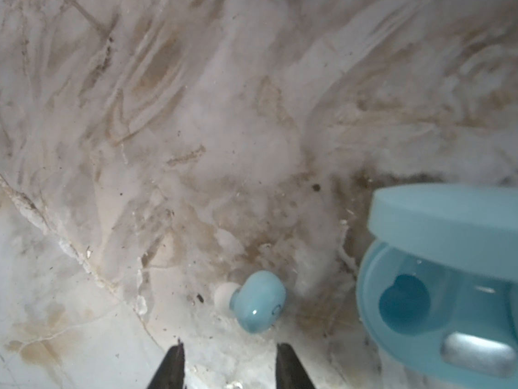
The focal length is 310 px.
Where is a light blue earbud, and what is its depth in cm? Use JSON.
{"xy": [257, 300], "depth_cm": 10.6}
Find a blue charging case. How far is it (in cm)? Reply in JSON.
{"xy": [455, 283], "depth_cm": 8.0}
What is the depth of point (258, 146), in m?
0.114
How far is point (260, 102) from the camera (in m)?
0.112
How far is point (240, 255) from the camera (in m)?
0.121
